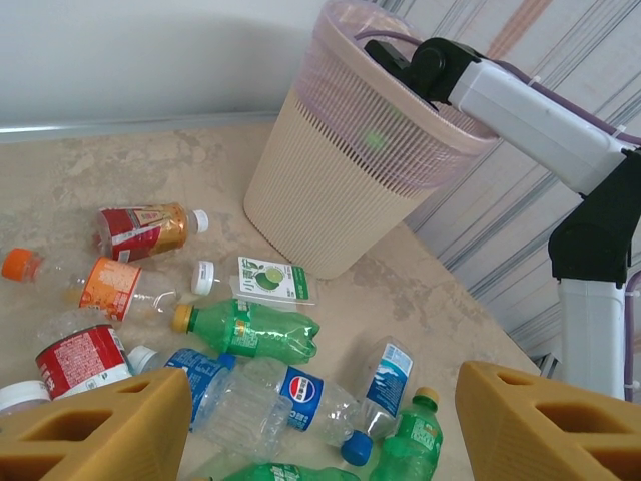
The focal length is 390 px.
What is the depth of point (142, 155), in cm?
58.5
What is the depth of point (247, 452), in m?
0.34
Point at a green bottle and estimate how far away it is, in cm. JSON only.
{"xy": [411, 453], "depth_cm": 41.3}
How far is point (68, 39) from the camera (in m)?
0.54
